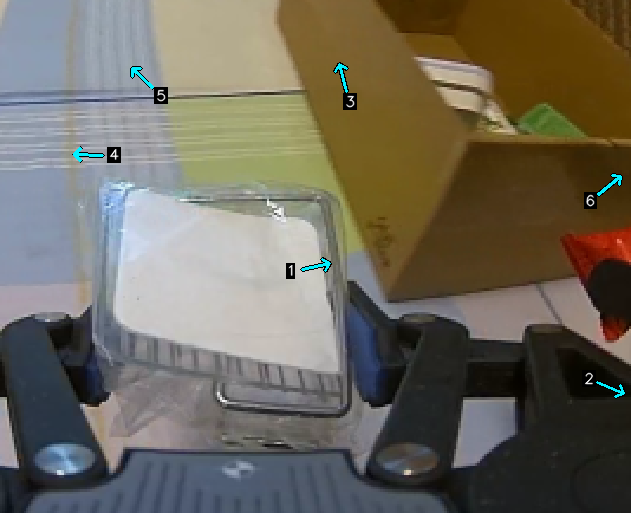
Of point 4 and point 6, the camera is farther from point 4.
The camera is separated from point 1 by 5.7 inches.
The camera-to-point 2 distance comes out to 3.2 inches.
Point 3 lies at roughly 15.8 inches from the camera.
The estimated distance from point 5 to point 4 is 4.5 inches.
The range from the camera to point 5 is 17.7 inches.
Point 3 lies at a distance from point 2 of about 14.1 inches.
